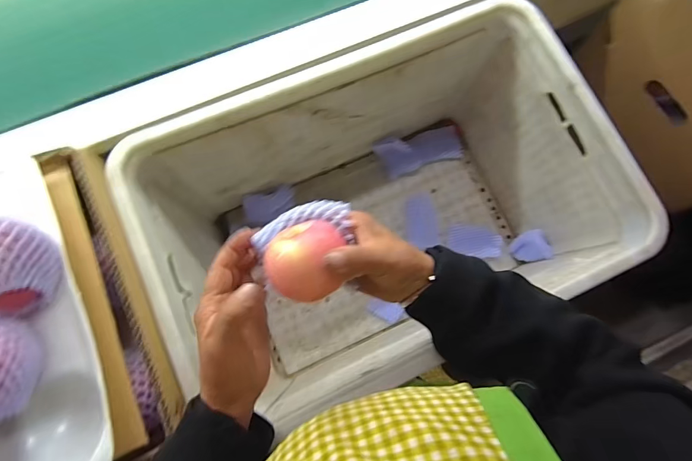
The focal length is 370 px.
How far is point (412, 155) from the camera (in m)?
0.663
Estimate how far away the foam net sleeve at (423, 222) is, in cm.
66.7
